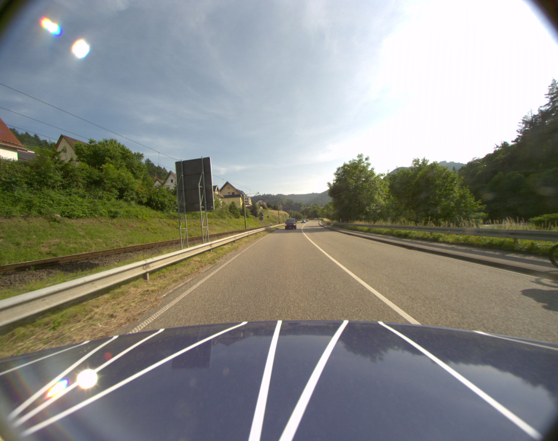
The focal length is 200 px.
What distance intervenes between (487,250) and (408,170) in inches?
1565

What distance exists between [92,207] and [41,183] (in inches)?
148

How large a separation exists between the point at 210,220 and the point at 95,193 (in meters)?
17.4

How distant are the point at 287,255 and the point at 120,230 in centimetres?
1830

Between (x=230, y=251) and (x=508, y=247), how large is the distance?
1125 centimetres

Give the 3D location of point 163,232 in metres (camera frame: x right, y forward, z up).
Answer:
(-13.82, 23.24, -1.12)

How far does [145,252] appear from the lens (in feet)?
39.3

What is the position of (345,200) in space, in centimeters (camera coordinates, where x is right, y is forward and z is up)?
(1067, 3217, 365)

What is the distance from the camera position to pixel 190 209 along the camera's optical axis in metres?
10.1

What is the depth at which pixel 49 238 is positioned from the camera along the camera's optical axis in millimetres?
13331

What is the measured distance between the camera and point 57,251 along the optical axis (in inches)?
501

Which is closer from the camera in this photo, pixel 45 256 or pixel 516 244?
pixel 516 244

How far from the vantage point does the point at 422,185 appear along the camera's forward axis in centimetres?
3386

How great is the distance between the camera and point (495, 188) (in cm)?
6515

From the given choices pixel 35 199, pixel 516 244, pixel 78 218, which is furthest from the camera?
pixel 78 218

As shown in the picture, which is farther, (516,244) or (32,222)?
(32,222)

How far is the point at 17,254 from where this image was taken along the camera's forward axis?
11.1 m

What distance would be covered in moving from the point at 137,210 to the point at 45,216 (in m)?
8.60

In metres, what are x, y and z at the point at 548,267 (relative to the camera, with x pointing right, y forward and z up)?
(6.85, 5.00, -1.13)

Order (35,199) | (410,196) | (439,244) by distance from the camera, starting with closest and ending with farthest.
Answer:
(439,244)
(35,199)
(410,196)

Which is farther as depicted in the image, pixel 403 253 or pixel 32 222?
pixel 32 222

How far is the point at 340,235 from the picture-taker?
20.6 metres

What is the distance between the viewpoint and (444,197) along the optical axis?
1258 inches
